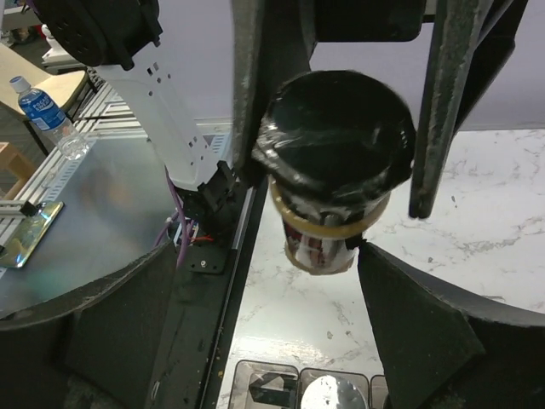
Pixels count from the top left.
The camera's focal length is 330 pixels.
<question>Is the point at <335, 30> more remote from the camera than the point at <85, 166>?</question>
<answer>nope</answer>
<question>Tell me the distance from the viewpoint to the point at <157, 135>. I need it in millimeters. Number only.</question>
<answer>418</answer>
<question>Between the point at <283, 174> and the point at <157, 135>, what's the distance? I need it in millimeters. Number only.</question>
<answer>375</answer>
